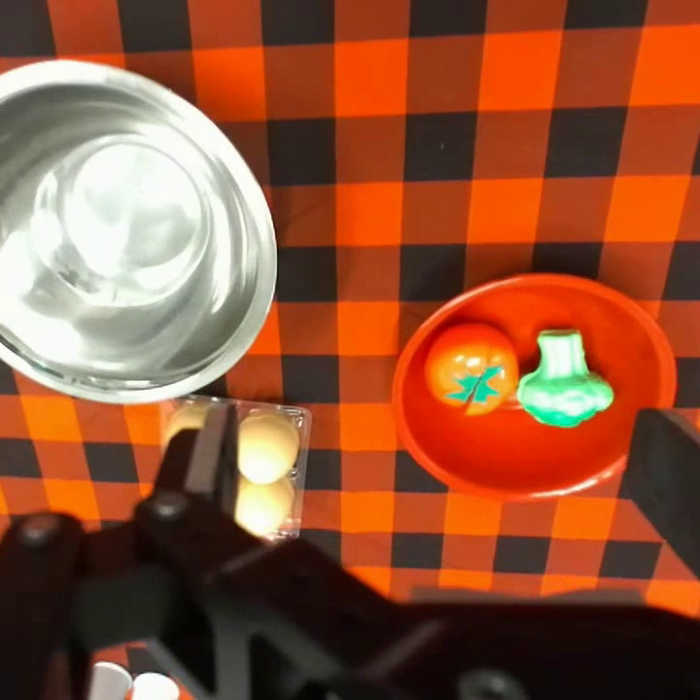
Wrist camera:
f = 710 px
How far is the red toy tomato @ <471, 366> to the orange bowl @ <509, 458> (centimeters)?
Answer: They're about 9.5 centimeters apart.
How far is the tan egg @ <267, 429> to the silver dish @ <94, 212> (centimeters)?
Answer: They're about 17.9 centimeters apart.
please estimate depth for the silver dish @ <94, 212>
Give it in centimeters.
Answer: Maybe 45.2 centimeters.
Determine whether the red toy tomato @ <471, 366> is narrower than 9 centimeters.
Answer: Yes
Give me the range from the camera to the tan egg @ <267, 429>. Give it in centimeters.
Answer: Around 47.8 centimeters.
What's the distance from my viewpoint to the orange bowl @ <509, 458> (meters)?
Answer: Depth: 0.495 meters.
